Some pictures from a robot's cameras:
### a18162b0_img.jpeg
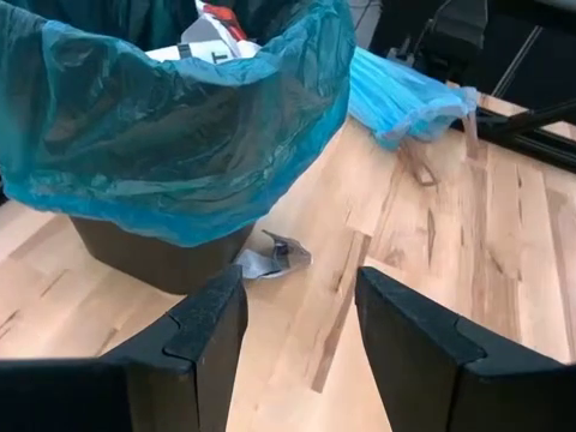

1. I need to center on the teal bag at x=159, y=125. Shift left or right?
Left, I think.
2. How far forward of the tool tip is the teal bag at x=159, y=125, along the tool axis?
I'd say 0.098 m.
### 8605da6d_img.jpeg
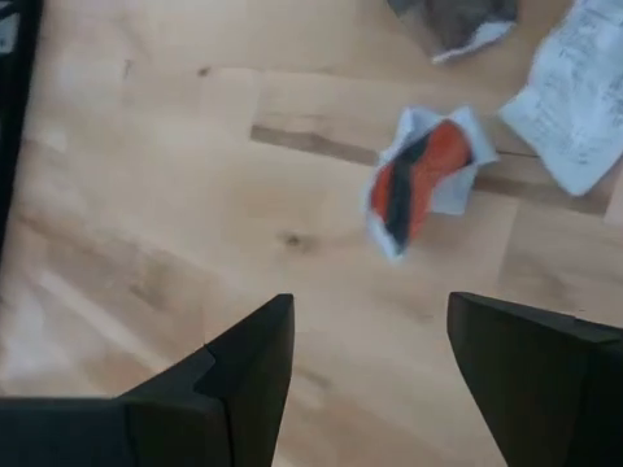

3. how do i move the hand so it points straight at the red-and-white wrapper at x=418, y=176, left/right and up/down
It needs 0.024 m right and 0.020 m up.
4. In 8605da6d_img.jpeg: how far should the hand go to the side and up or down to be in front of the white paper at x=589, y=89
0.089 m right and 0.053 m up in the end effector's frame.
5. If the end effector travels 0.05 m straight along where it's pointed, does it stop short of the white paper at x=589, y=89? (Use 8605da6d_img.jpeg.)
Yes
